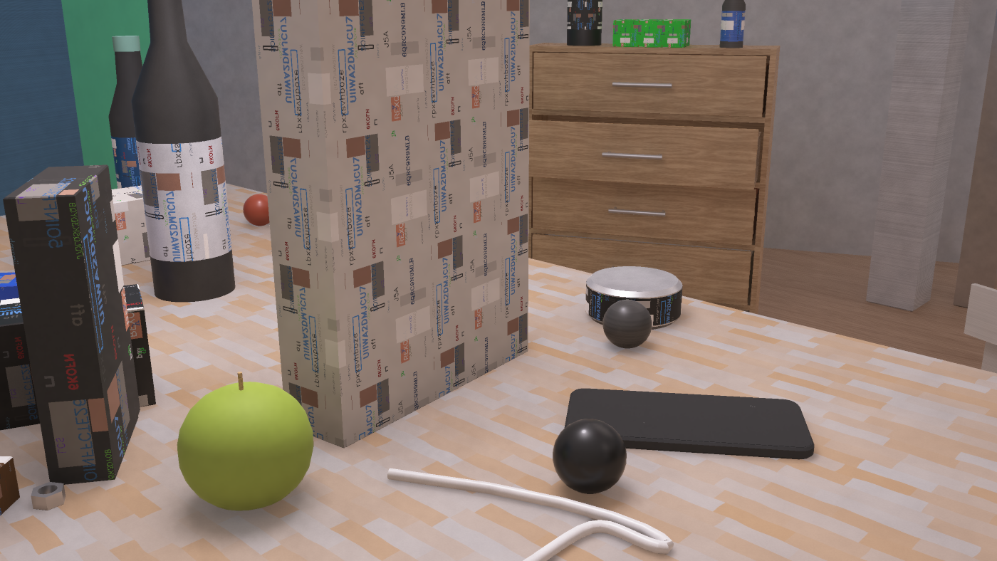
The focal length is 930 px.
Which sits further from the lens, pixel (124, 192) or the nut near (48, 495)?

pixel (124, 192)

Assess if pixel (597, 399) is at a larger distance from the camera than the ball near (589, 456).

Yes

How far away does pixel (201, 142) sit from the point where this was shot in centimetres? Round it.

85

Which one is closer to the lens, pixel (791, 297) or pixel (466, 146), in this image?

pixel (466, 146)

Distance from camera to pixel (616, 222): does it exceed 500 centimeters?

No

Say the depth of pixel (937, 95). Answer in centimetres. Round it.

263

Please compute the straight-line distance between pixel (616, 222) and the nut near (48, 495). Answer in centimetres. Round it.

197

